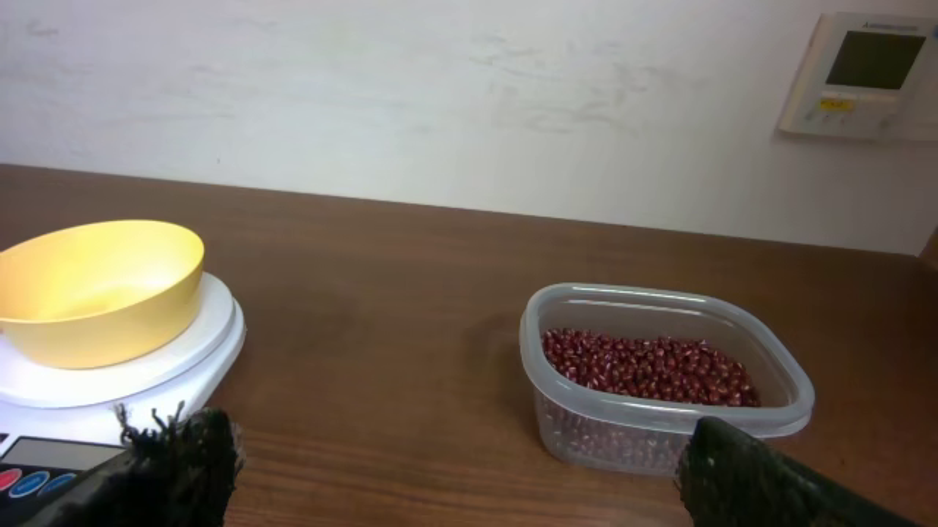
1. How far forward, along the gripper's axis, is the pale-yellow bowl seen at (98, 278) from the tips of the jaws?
Around 22.7 cm to go.
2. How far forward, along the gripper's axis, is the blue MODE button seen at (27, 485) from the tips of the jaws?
Around 9.4 cm to go.
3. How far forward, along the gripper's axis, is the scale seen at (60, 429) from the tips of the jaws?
Around 12.4 cm to go.
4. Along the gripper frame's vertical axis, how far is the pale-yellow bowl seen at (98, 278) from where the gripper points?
It's 7.9 cm down in the gripper's frame.
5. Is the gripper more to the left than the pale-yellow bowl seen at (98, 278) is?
Nope
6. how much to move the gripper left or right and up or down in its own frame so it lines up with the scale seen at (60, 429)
It's 22.3 cm to the left and 12.0 cm down.
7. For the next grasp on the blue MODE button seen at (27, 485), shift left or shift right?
I'd say left.
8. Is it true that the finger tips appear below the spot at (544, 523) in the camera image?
Nope.
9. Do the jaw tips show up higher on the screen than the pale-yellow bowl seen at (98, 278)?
Nope.
